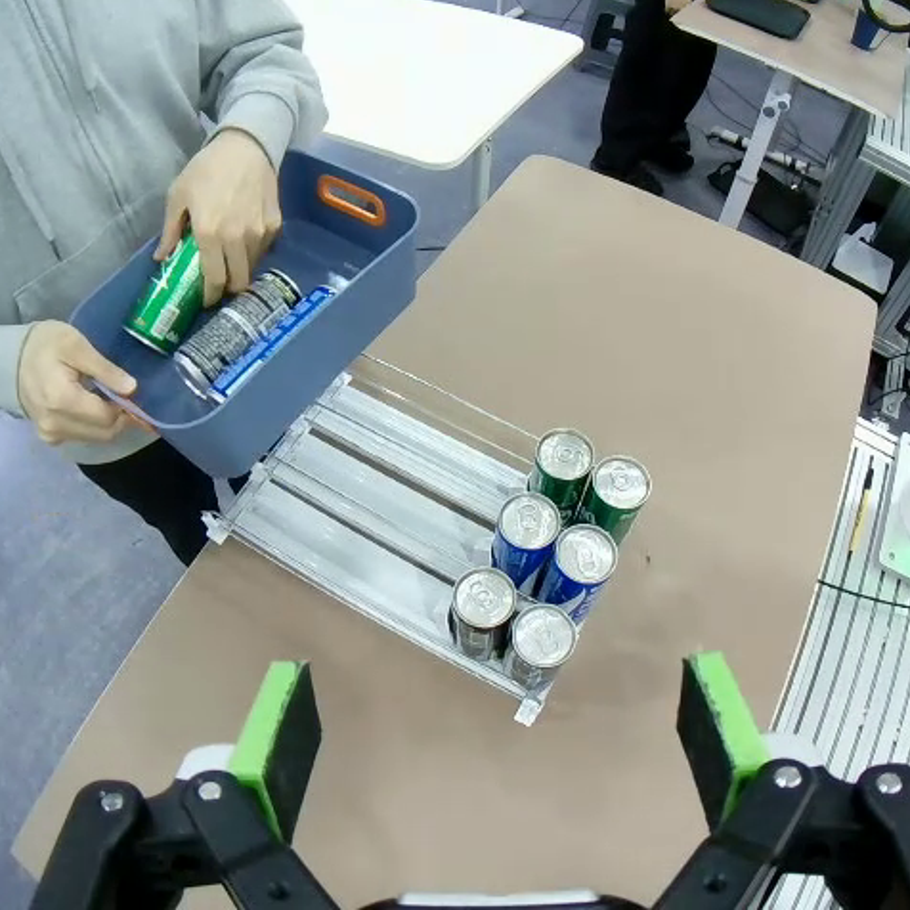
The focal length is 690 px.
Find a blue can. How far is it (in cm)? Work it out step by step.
Position in the image: (584, 557)
Edge pixels: (555, 554), (603, 584)
Span in the image = √((603 − 555)² + (584 − 554)²) = 57 px
True span ≈ 4.6 cm
Distance from the camera = focal length × true span ÷ span in the image = 690 × 4.6 ÷ 57 = 55.7 cm
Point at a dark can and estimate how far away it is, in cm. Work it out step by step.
Position in the image: (618, 490)
Edge pixels: (591, 481), (639, 509)
Span in the image = √((639 − 591)² + (509 − 481)²) = 56 px
True span ≈ 4.8 cm
Distance from the camera = focal length × true span ÷ span in the image = 690 × 4.8 ÷ 56 = 59.1 cm
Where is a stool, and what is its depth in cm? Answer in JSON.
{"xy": [601, 29], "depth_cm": 268.4}
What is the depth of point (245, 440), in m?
0.496
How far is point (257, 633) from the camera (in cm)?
63.4
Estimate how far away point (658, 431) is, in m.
0.785
